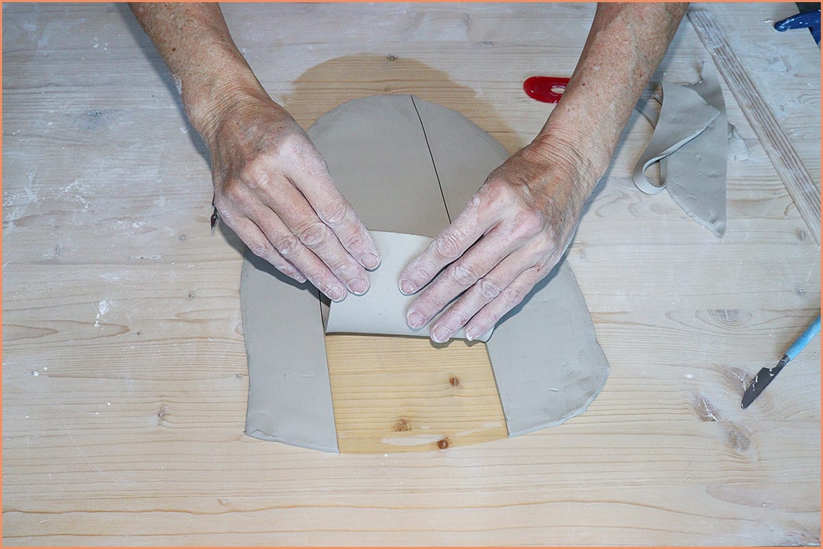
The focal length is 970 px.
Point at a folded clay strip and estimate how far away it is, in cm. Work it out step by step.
Pixel: (692, 149)
Opposite edges: (700, 224), (704, 64)
Span in pixels = √((704 − 700)² + (224 − 64)²) = 160 px
Physical span ≈ 12.5 cm
Distance = focal length × physical span ÷ span in pixels = 970 × 12.5 ÷ 160 = 75.8 cm
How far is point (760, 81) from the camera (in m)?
0.819
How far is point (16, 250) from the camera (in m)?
0.687
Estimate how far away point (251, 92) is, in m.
0.649
